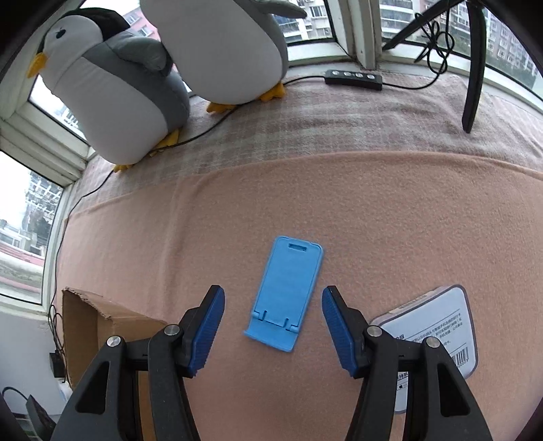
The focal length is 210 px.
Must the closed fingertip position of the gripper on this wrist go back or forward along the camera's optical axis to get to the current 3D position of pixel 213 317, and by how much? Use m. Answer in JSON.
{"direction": "back", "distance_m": 0.033}

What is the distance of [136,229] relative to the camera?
0.720 feet

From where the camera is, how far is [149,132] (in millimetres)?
217

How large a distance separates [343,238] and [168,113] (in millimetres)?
250

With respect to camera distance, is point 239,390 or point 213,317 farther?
point 239,390

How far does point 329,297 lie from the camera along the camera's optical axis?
10.4 centimetres

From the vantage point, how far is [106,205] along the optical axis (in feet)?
0.889

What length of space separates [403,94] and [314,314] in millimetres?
247

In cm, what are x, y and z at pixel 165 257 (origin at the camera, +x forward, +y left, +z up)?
(19.0, 10.7, -2.3)

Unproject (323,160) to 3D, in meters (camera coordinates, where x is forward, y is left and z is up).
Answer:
(0.166, -0.043, 0.063)

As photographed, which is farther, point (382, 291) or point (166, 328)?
point (382, 291)

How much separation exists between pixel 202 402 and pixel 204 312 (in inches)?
5.04

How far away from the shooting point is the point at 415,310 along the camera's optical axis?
0.311 ft

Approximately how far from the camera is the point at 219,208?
0.185 m

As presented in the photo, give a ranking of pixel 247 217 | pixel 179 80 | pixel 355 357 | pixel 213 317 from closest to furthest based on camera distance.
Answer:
pixel 355 357, pixel 213 317, pixel 247 217, pixel 179 80

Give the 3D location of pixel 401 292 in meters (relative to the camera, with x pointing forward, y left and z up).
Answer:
(0.121, -0.088, -0.040)

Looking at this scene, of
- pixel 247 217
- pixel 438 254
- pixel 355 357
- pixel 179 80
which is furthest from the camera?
pixel 179 80

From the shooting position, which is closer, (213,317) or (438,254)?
(213,317)

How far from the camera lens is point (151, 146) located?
9.57 inches

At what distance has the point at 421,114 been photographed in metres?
0.151

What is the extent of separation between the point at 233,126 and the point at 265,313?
0.665ft

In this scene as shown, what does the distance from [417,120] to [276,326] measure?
0.231 m

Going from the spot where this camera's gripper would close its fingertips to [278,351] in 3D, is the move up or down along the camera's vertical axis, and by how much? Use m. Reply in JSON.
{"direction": "down", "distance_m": 0.047}

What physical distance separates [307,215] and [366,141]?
9.0 centimetres

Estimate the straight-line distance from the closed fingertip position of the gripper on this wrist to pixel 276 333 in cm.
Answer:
3.5

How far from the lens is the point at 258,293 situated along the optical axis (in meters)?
0.150

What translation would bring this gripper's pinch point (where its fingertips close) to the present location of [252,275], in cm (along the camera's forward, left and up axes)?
(2.8, 1.6, 0.6)
